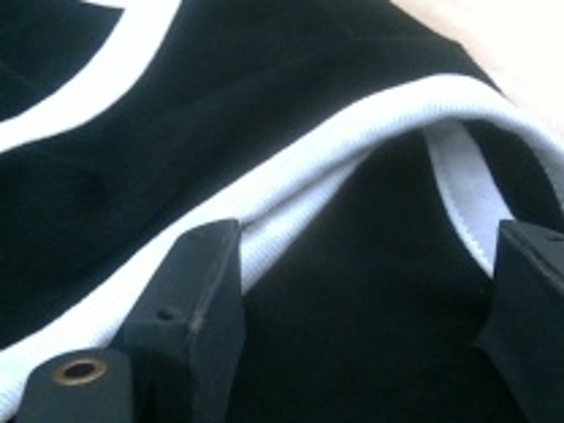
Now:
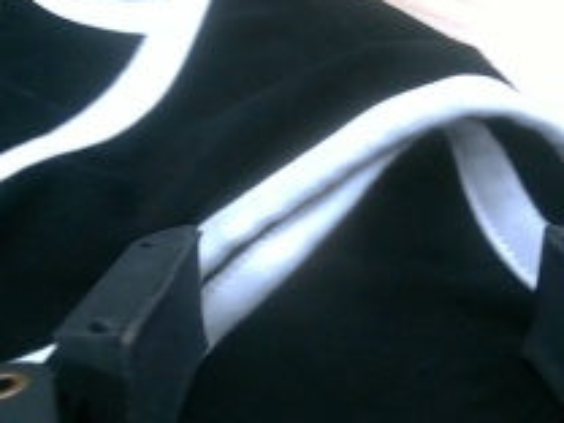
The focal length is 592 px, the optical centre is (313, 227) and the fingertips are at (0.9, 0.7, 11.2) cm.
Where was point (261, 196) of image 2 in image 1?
[349, 118]
